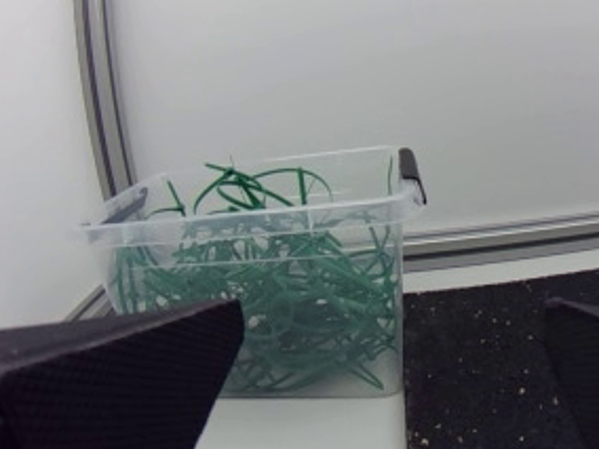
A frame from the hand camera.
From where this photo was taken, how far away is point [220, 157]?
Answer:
63.5 cm
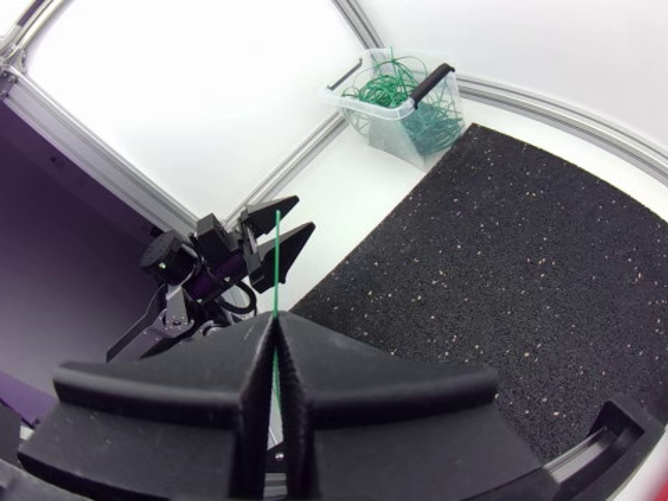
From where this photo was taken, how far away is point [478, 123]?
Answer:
58.6 cm
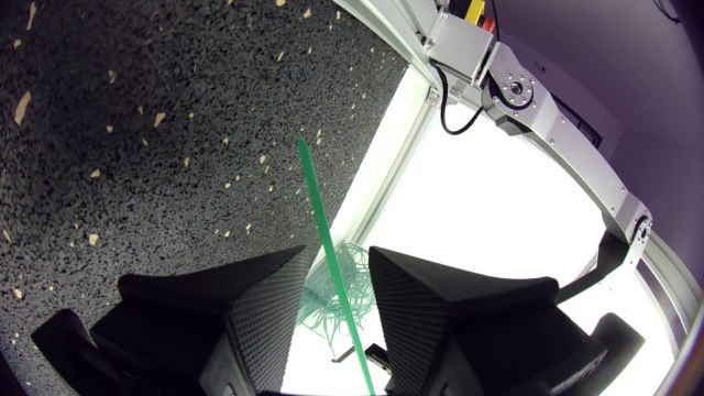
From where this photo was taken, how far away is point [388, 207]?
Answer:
76.7 cm
